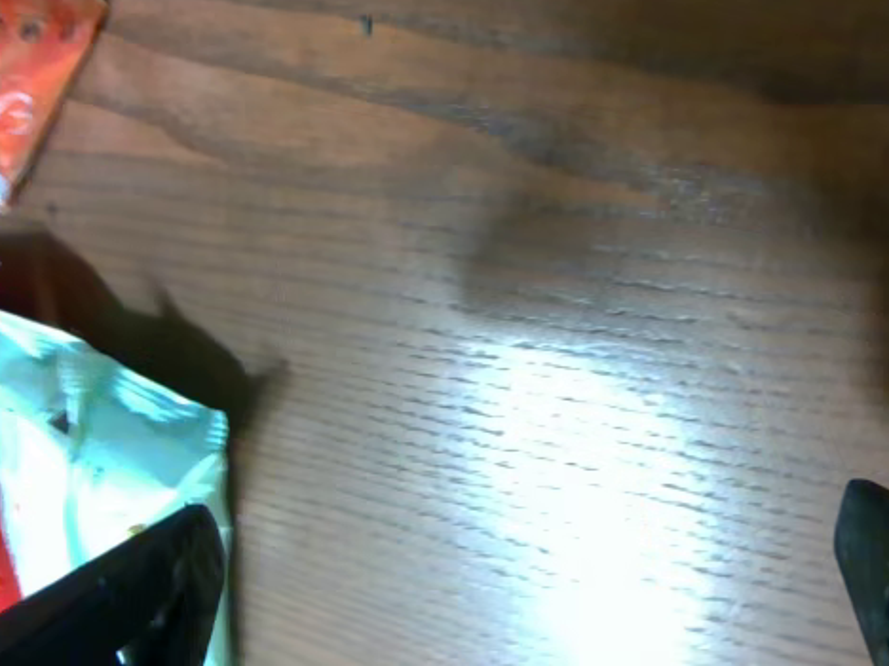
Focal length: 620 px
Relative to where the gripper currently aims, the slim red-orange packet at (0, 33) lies 108 mm to the left and 73 mm up.
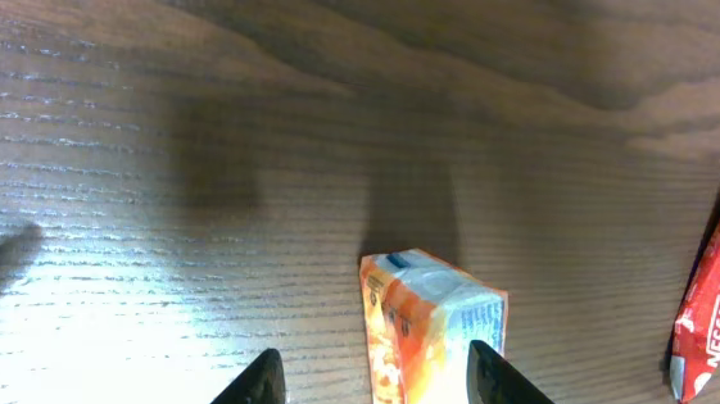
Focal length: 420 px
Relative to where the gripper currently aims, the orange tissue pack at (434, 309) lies 18 mm to the right and 8 mm up.
